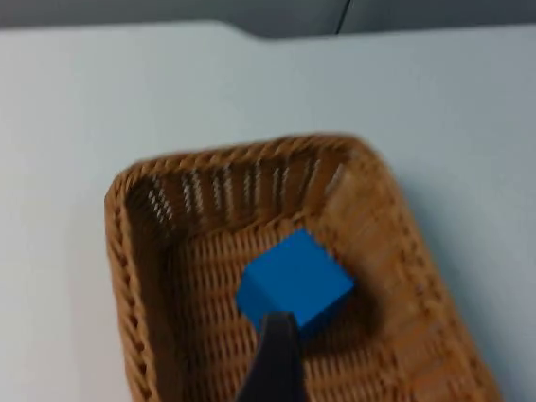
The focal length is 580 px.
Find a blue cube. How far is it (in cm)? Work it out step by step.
Location: (294, 278)
Edges: (254, 325), (328, 255)
Size in the image = sqrt((328 - 254)^2 + (325 - 255)^2) = 102 px
Real size: about 6.9 cm
Depth = focal length * real size / size in the image = 580 * 6.9 / 102 = 39.2 cm
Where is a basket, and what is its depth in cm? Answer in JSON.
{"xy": [191, 216], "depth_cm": 42.8}
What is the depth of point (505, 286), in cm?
45.1
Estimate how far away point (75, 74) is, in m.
0.51
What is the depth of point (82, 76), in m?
0.51
